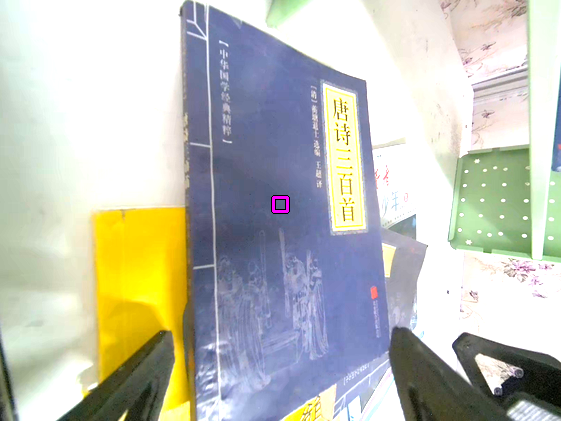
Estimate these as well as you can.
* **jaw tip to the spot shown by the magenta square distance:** 6.2cm.
